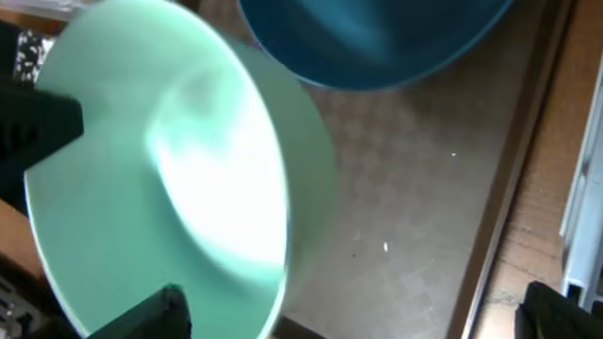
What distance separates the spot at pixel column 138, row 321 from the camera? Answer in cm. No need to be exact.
8 cm

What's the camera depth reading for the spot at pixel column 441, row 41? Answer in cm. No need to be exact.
27 cm

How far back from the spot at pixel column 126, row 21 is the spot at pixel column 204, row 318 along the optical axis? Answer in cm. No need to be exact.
2 cm

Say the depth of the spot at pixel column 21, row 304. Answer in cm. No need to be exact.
52 cm

